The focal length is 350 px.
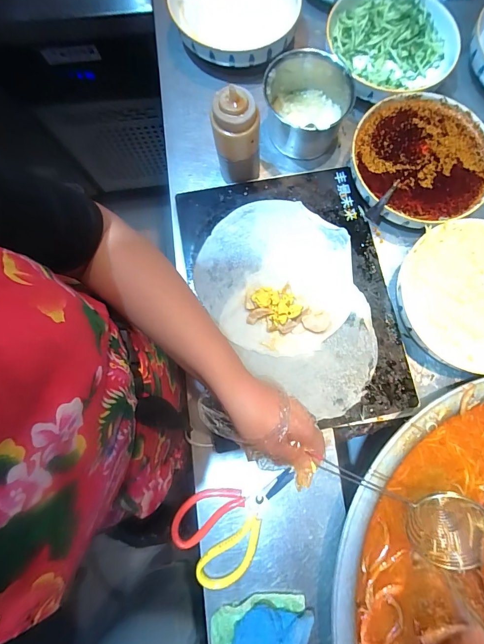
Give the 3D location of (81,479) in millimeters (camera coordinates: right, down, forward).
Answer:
(-100, 99, 247)

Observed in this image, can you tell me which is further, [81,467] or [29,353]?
[81,467]

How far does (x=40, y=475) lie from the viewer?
8.43 inches

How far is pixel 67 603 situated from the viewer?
1225mm

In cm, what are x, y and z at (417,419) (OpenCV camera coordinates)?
(24.0, 12.9, 45.9)

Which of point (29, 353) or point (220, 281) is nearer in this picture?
point (29, 353)

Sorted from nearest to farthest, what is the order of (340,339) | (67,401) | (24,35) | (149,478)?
1. (67,401)
2. (149,478)
3. (340,339)
4. (24,35)

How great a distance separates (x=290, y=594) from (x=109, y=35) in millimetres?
1009

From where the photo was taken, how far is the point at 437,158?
1.690 ft

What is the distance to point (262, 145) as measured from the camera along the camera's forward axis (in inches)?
23.63

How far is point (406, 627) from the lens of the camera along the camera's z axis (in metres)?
0.444

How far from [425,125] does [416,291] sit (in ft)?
0.955

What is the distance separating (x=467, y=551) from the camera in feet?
1.340

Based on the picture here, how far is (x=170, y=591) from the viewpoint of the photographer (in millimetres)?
858

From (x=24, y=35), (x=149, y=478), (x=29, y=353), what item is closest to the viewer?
(x=29, y=353)

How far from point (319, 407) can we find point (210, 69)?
609mm

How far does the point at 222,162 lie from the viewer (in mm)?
585

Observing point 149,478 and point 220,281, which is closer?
point 149,478

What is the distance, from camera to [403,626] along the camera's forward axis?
44.4cm

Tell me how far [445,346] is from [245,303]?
0.293 metres

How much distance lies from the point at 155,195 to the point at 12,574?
55.81 inches

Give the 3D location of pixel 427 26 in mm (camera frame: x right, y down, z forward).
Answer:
(344, -548, 567)
